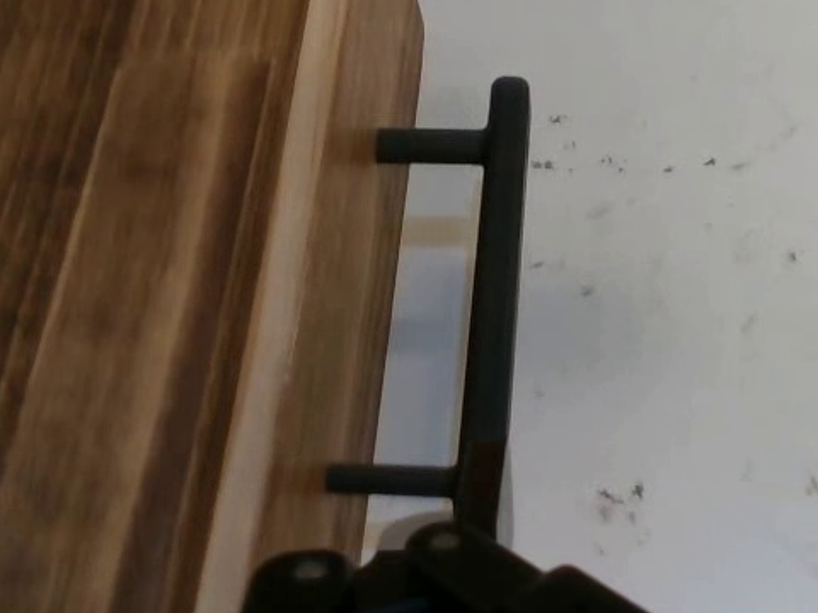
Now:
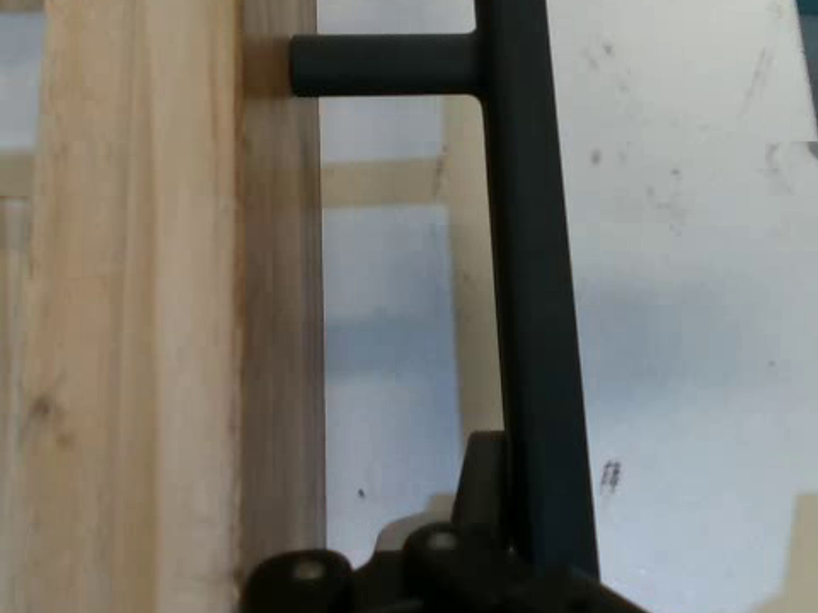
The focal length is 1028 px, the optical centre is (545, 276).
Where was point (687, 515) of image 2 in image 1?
out of view
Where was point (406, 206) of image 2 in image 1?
out of view
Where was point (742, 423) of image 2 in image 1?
out of view
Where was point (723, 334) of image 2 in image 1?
out of view
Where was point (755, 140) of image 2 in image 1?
out of view
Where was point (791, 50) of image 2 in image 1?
out of view
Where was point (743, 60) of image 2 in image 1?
out of view
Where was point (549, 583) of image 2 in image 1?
on the gripper
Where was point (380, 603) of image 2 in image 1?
on the gripper
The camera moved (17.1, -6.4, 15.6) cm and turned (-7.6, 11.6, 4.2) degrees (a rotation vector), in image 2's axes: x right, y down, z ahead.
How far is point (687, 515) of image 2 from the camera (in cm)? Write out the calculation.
Match in image 1: out of view, so can't triangulate
Estimated depth ≈ 26.2 cm
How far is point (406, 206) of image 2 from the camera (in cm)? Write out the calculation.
Match in image 1: out of view, so can't triangulate
Estimated depth ≈ 28.4 cm
